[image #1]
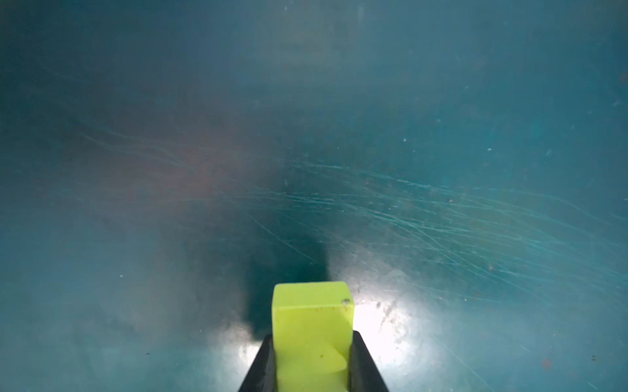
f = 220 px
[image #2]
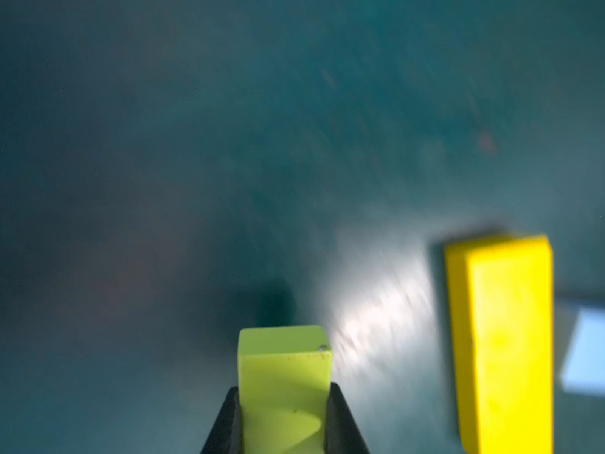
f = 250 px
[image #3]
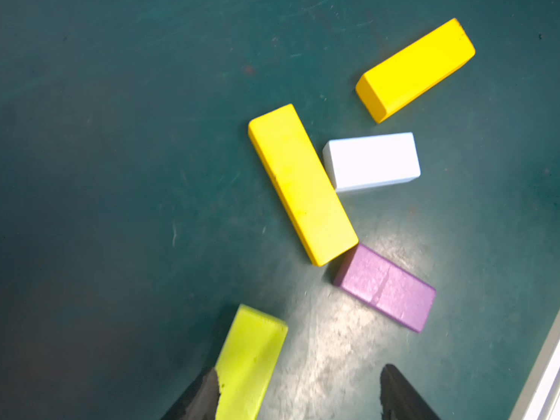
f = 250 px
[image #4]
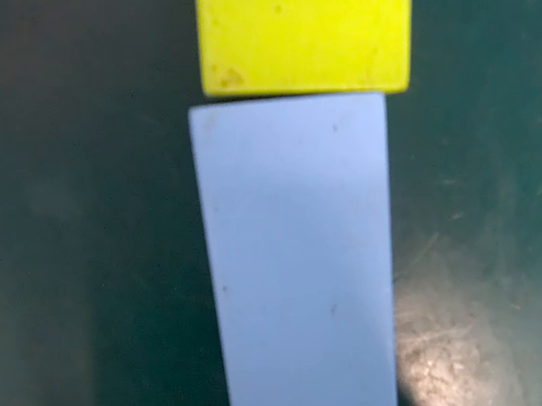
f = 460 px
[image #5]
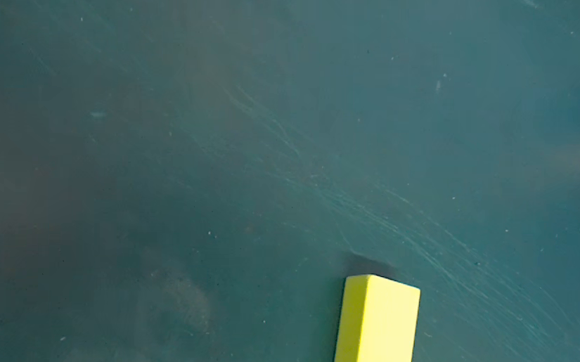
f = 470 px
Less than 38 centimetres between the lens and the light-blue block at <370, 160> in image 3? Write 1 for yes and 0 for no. 1
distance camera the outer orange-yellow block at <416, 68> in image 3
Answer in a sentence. I'd estimate 16.7 centimetres.
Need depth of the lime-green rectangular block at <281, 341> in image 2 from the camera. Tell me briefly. Estimated at 8.1 centimetres.
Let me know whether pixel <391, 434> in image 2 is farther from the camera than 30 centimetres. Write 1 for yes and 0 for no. 0
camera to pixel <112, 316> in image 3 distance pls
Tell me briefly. About 14.1 centimetres from the camera.
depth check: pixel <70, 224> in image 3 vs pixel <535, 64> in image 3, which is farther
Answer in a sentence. Pixel <535, 64> in image 3, it's more distant.
